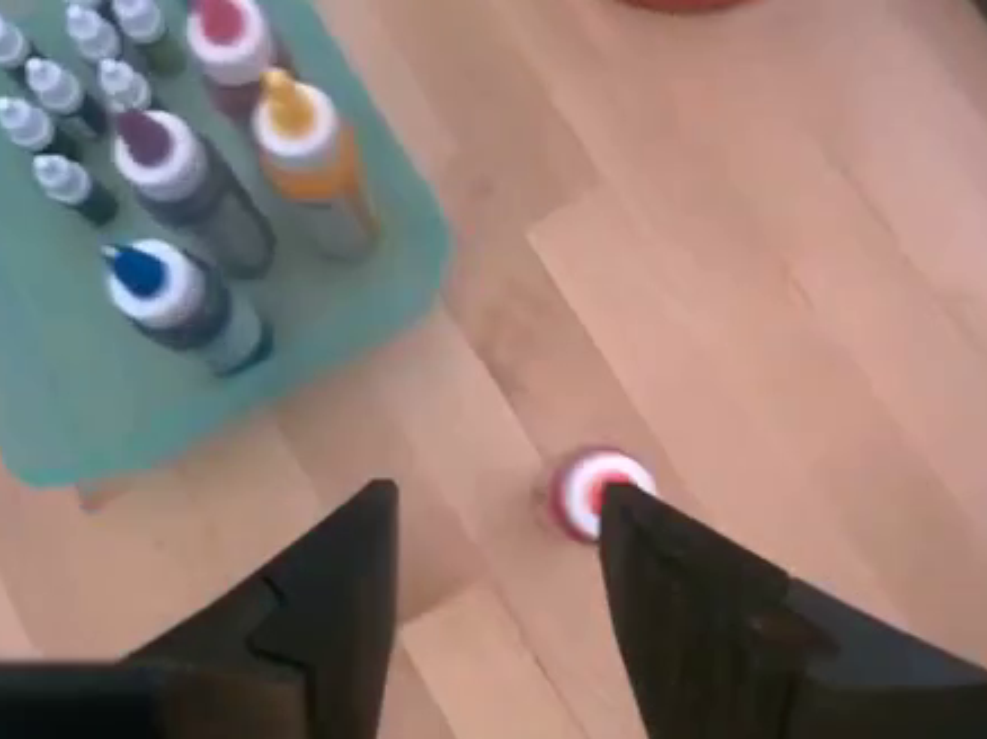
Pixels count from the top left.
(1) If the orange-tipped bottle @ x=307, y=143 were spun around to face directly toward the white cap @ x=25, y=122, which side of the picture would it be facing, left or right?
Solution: Left.
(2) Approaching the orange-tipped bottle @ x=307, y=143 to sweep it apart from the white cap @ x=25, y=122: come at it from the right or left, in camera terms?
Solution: Left.
